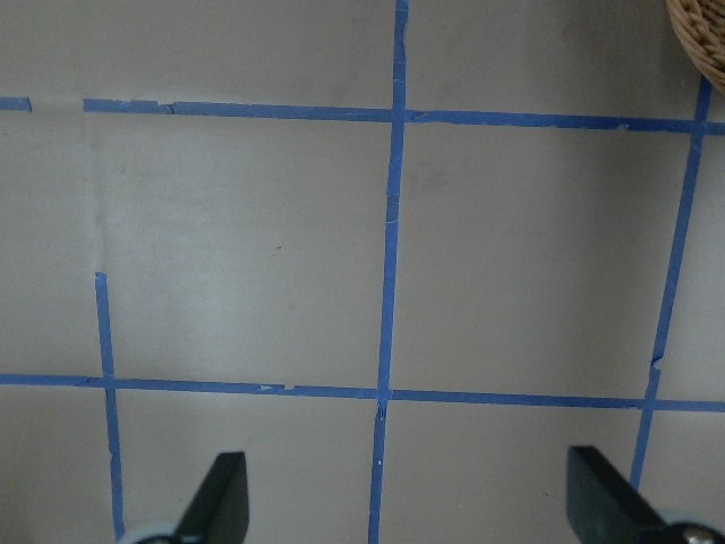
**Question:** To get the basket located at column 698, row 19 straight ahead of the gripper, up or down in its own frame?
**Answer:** up

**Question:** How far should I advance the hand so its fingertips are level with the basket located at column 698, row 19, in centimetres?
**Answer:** 19.1 cm

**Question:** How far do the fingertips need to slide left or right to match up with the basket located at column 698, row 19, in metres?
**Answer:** right 0.197 m

